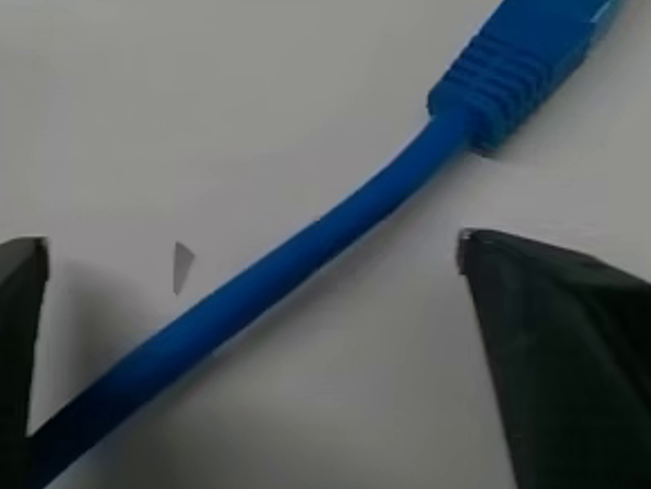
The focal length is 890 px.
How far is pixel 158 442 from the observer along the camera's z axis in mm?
105

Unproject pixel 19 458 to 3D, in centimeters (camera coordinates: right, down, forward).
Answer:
(-2.9, 2.0, 8.2)

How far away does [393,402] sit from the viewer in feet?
0.346

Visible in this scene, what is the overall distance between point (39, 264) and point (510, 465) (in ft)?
0.176

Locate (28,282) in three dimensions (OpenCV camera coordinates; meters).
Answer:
(-0.031, 0.004, 0.091)

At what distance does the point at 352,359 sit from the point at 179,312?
22 mm

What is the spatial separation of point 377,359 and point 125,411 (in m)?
0.030

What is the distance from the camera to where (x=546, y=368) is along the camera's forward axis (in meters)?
0.086

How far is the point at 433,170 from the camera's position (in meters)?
0.117

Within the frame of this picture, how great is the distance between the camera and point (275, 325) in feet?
0.365

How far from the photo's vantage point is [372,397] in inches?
4.18

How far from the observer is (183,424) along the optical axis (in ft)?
0.348

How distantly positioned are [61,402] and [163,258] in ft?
0.074

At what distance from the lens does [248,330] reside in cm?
11.1

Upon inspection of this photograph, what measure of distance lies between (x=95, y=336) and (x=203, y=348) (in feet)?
0.057

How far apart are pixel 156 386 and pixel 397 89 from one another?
0.054 metres

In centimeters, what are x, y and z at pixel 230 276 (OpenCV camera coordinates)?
(-1.2, 0.4, 11.5)

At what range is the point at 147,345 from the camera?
102 millimetres
